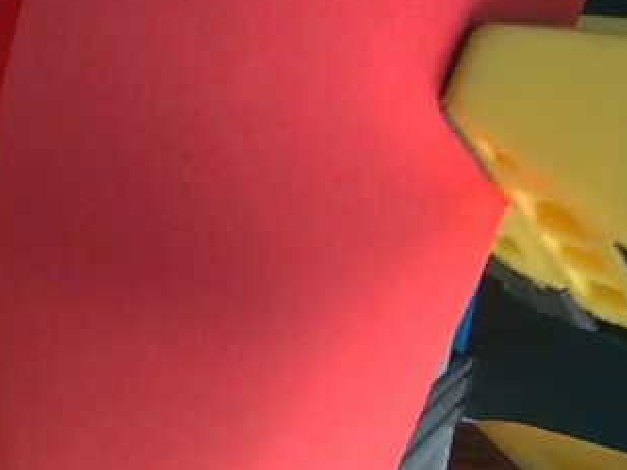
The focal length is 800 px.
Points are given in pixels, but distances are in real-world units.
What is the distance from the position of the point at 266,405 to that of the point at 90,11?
0.068 m

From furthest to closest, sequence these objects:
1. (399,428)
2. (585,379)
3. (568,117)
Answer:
(585,379)
(399,428)
(568,117)

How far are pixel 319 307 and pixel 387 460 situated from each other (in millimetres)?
44

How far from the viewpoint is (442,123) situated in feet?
0.434

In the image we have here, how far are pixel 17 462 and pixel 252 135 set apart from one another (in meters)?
0.052

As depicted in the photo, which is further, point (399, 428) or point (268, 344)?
point (399, 428)

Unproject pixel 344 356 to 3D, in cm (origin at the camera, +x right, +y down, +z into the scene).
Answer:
(0.5, 2.0, 13.5)

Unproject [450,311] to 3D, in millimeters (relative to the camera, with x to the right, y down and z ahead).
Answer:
(24, 13, 150)

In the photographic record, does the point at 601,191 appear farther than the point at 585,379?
No

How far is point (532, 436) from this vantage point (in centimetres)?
8.9

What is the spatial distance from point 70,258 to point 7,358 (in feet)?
0.046

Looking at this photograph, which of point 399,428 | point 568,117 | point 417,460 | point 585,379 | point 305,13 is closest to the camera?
point 305,13

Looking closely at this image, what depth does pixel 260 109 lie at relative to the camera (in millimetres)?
107

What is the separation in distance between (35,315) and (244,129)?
0.037 meters

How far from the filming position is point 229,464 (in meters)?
0.126

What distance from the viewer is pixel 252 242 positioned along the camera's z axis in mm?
114

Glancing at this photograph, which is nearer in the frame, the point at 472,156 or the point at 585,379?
the point at 472,156

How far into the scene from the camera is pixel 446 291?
147 mm

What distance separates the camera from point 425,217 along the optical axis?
0.448 feet

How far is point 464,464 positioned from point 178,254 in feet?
0.140

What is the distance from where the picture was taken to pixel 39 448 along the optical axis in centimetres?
9.8

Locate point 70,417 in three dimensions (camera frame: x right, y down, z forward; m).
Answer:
(-0.031, 0.023, 0.100)

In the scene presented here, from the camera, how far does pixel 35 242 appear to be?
90 mm
